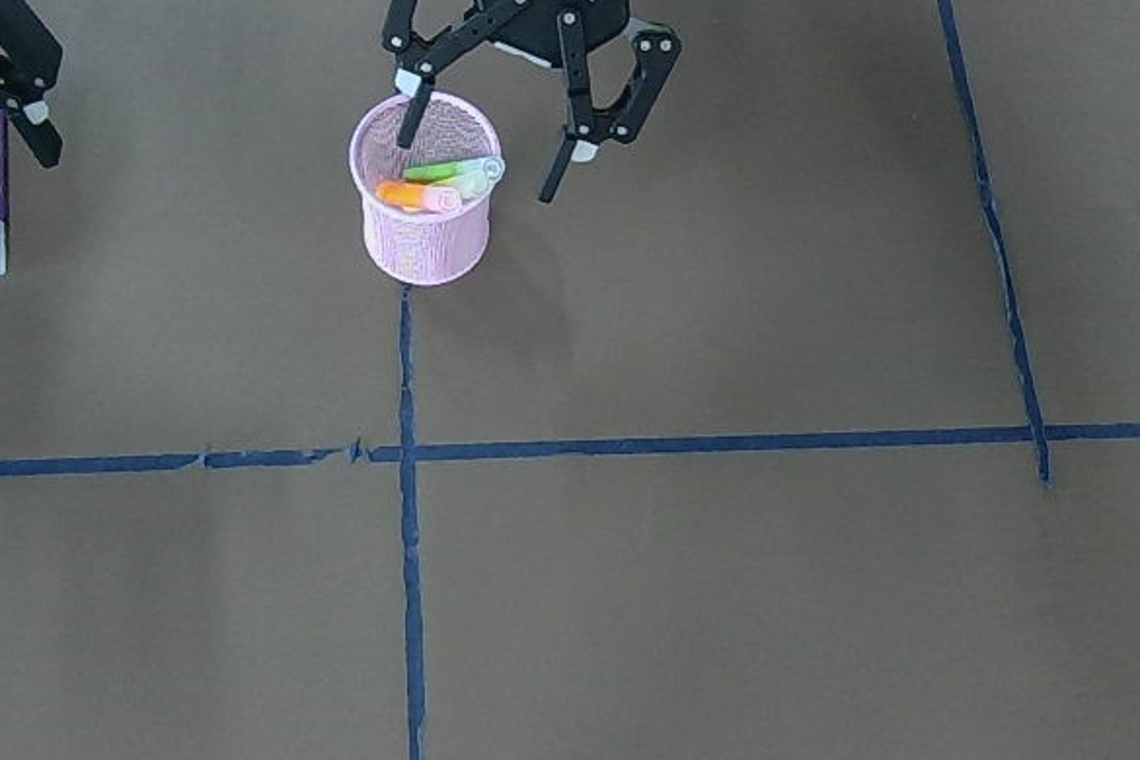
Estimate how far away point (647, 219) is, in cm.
91.1
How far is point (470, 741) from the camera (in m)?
0.766
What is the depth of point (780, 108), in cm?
95.5
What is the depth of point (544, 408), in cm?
84.9
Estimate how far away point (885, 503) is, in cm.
83.9
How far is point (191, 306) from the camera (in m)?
0.871
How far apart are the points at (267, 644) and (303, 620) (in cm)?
2.4
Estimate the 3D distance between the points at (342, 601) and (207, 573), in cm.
8.3
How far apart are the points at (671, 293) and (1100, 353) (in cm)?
28.3
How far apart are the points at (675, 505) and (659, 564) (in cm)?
3.7
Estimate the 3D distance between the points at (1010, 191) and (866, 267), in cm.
12.2
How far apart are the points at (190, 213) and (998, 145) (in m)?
0.562
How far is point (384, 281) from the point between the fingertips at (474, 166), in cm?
20.7
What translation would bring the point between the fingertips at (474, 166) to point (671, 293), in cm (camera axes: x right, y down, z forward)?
12.6, 6.5, 19.4
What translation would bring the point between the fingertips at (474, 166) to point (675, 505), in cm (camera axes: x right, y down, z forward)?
12.1, 19.6, 13.4
